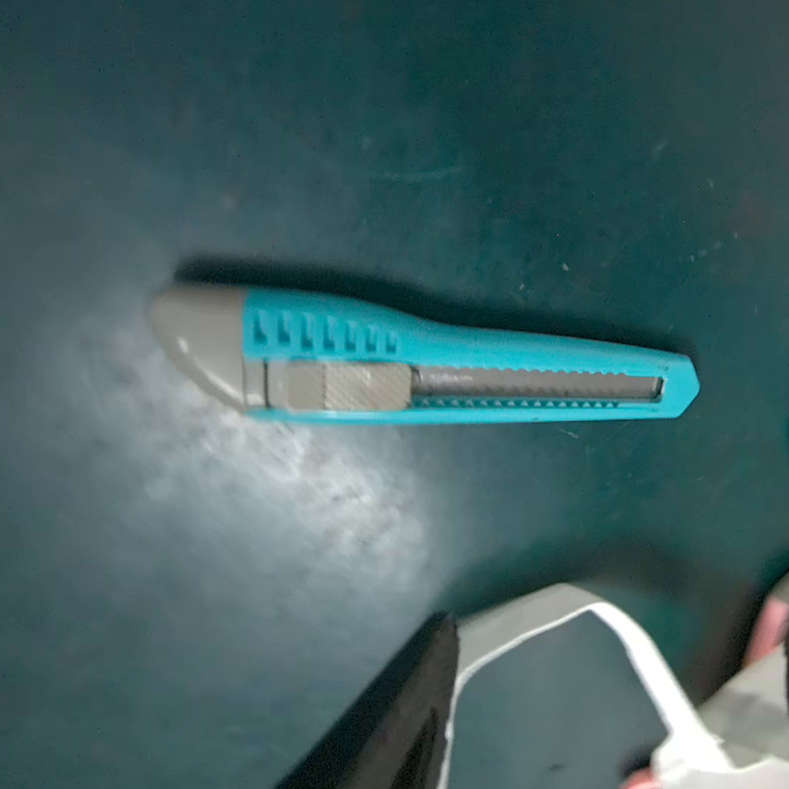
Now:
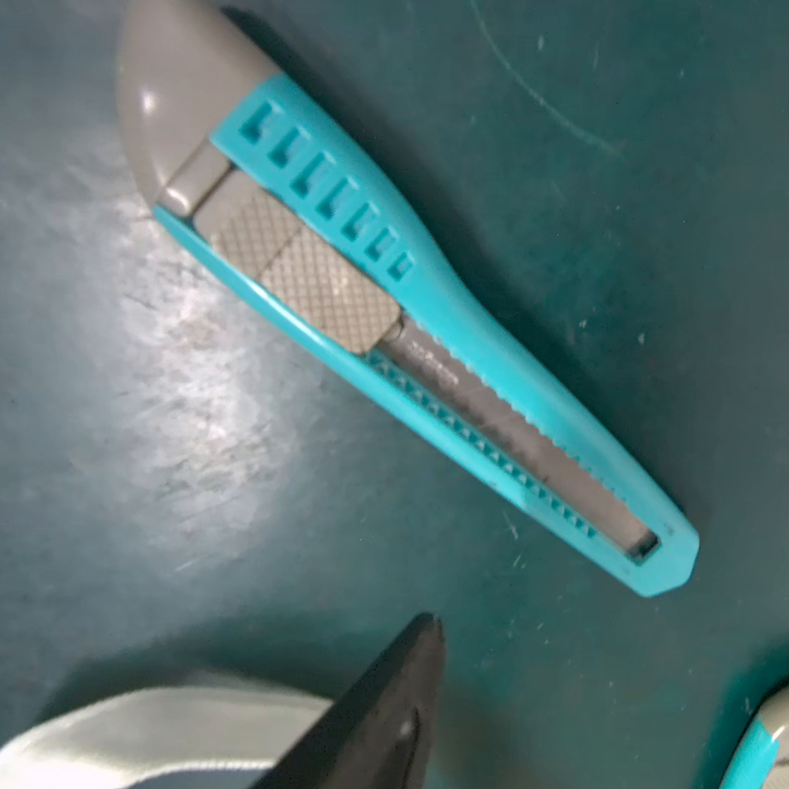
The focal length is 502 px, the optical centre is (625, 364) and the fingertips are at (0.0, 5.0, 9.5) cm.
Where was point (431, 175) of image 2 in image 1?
[366, 274]
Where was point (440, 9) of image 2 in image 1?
[294, 173]
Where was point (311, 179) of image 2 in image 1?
[309, 335]
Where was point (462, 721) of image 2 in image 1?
[624, 556]
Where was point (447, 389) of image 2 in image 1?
[469, 387]
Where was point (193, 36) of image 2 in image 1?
[197, 308]
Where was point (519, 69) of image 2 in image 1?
[366, 168]
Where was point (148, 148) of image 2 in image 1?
[217, 384]
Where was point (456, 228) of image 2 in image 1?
[404, 292]
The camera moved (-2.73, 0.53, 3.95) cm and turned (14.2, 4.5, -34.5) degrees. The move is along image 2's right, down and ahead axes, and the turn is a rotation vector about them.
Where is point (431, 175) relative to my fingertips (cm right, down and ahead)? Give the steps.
Same point in image 1: (366, 274)
Lens distortion: small, but non-square pixels can throw off triangulation
Depth: about 10.4 cm
Right of the camera: about -4.0 cm
Down from the camera: about -3.7 cm
Offset = (right, down, depth) - fingertips = (-4.0, -3.7, 10.4) - (0.0, 5.0, 9.5) = (-4.0, -8.7, 0.9) cm
Between the fingers? no
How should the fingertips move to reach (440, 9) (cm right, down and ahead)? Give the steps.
Same point in image 1: (294, 173)
Lens distortion: small, but non-square pixels can throw off triangulation
Depth: about 9.5 cm
Right of the camera: about -3.5 cm
Down from the camera: about -6.3 cm
Offset = (right, down, depth) - fingertips = (-3.5, -6.3, 9.5) - (0.0, 5.0, 9.5) = (-3.5, -11.3, 0.0) cm
Between the fingers? no
